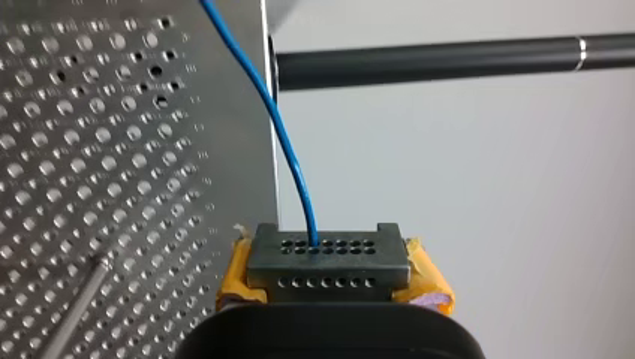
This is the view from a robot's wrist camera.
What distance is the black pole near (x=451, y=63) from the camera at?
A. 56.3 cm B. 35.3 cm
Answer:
B
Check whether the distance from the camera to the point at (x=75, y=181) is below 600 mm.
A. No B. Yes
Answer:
B
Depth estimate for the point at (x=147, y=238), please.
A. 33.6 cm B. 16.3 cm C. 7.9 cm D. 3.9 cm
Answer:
A
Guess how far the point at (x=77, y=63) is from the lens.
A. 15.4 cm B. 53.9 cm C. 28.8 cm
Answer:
C
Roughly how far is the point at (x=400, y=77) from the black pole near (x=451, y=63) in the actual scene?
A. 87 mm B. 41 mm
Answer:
B
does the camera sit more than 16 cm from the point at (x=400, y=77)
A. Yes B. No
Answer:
A
